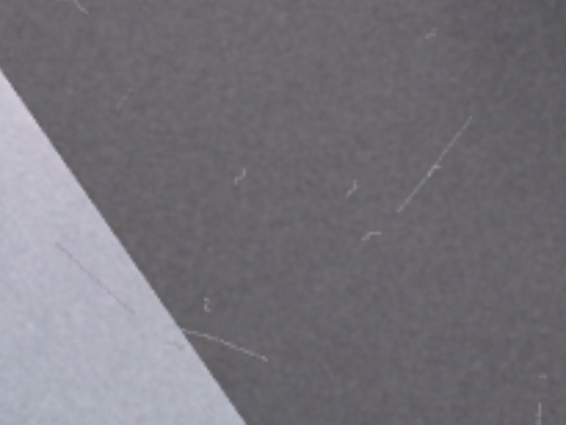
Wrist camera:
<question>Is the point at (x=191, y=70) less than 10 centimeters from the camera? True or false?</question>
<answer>False.</answer>
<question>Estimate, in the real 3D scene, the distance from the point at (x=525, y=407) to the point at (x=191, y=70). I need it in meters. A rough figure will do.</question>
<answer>Around 0.12 meters.</answer>
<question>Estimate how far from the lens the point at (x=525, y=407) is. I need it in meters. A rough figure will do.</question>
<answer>Around 0.26 meters.</answer>
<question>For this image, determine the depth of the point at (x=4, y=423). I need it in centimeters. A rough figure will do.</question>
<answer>Around 26 centimeters.</answer>
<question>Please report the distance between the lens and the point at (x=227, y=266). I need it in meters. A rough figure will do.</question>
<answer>Around 0.25 meters.</answer>
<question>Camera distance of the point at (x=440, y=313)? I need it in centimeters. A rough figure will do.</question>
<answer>Around 26 centimeters.</answer>
